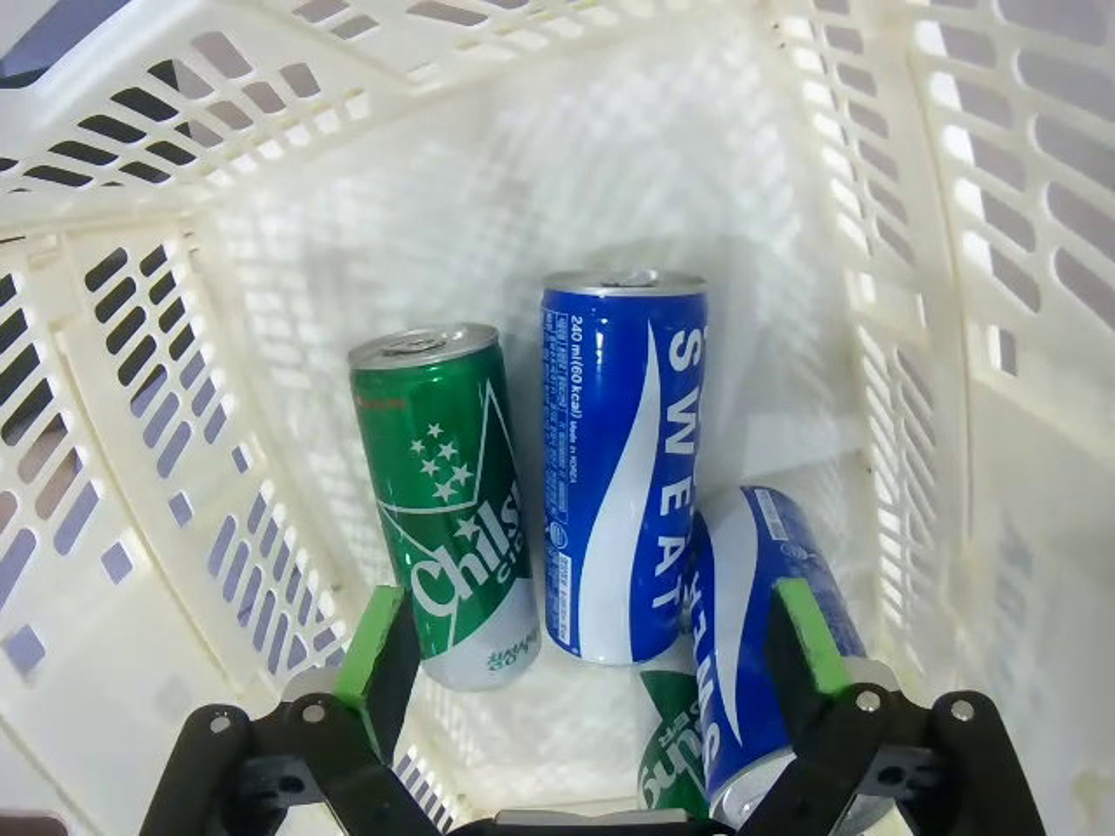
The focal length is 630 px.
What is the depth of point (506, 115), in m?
0.198
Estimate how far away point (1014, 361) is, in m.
0.102
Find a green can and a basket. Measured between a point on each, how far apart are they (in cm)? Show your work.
Green can: at (427, 384), depth ~ 18.4 cm
Basket: at (250, 187), depth ~ 21.0 cm
Difference in the image plane ~ 11.1 cm
Depth difference = 21.0 - 18.4 = 2.6 cm
Total distance = sqrt(difference in the image plane**2 + depth difference**2) = sqrt(11.1**2 + 2.6**2) = 11.4 cm
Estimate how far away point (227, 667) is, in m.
0.185
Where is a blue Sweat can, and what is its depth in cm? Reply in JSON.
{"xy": [753, 540], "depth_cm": 20.2}
